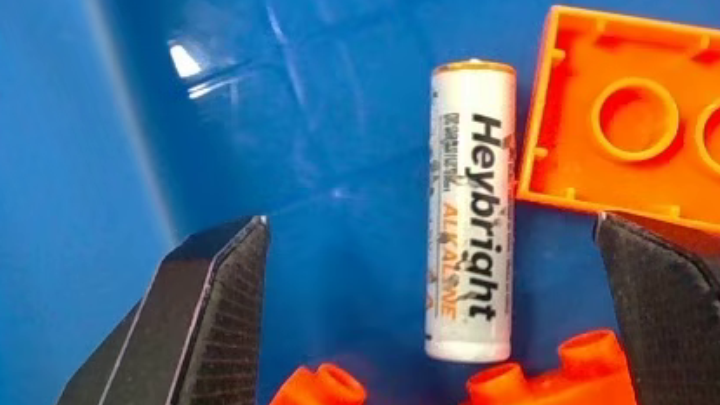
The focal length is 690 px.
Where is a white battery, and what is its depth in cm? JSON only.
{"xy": [468, 318], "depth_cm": 11.4}
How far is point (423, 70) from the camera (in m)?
0.13
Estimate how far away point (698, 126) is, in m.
0.11
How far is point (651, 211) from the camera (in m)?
0.11
